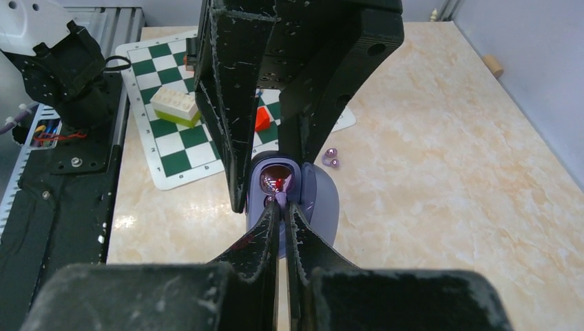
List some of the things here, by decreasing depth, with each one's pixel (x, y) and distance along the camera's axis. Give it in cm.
wooden block: [495, 67]; 62.5 cm
white green toy block: [169, 105]; 44.1 cm
green white checkered board: [176, 155]; 43.9 cm

